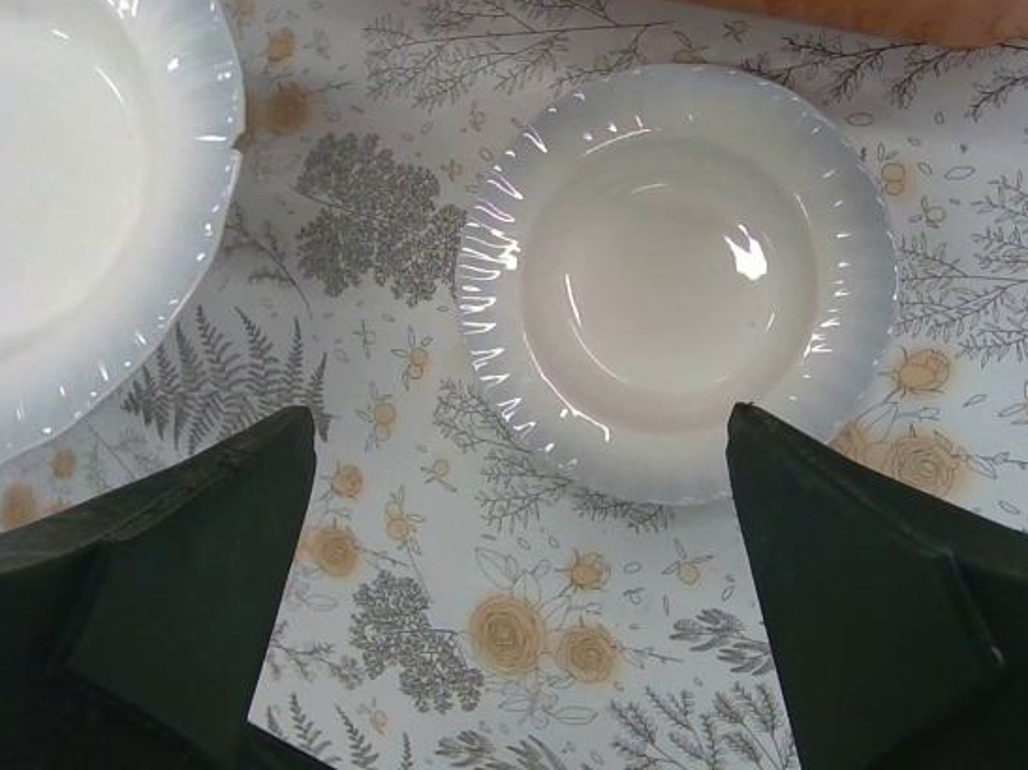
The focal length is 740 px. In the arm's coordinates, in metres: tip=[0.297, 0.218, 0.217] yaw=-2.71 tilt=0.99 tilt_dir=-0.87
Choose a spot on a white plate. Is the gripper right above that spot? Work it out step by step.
White plate: at (679, 248)
Spot straight below the gripper: (685, 396)
Gap right in the image ≈ -0.002 m
Gap up in the image ≈ 0.065 m
Image right, in the arm's axes = (cos(yaw), sin(yaw)) = (cos(-2.71), sin(-2.71)) = (-0.908, -0.418)
Image up, in the arm's axes = (-sin(yaw), cos(yaw)) = (0.418, -0.908)
Move = gap right × image right + gap up × image up = -0.002 × (-0.908, -0.418) + 0.065 × (0.418, -0.908) = (0.029, -0.058) m
Target = tip + move = (0.297, 0.218) + (0.029, -0.058) = (0.326, 0.160) m
Distance to move = √(0.029² + (-0.058)²) = 0.065 m
Lined up (within 0.02 m)? 0.065 ≥ 0.02, so no
